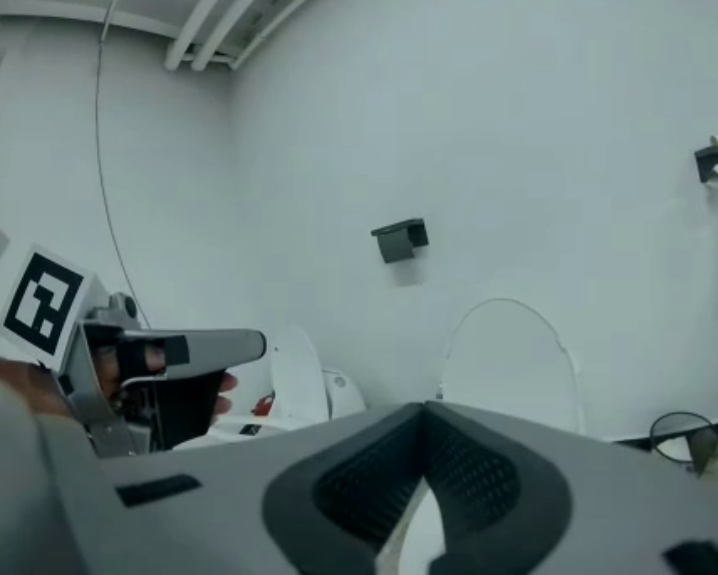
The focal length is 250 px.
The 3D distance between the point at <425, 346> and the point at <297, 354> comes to 50.3cm.
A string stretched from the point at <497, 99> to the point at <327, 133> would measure 73.0cm.
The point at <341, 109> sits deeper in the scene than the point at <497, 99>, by 37.1cm.
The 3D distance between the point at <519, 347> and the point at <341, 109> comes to 113.3cm.
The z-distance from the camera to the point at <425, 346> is 98.8cm.
